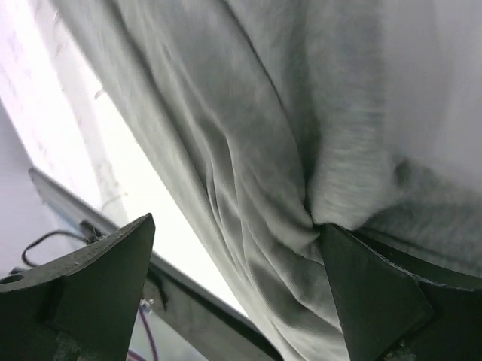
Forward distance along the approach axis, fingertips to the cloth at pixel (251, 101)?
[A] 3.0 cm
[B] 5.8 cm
[A]
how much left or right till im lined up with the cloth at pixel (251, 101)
Right by 0.8 cm
